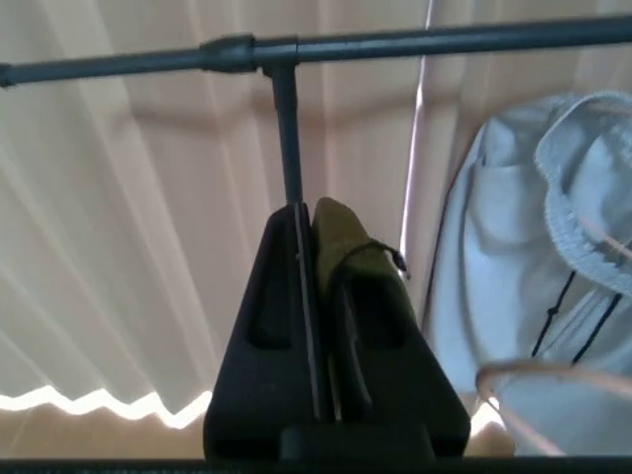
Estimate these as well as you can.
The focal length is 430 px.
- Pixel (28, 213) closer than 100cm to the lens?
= yes
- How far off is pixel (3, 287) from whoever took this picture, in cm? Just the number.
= 80.3
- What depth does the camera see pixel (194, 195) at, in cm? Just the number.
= 60.1
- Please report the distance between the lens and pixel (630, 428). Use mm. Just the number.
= 440
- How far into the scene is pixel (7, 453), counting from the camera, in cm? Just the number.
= 112.1
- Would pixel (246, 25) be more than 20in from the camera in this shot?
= no
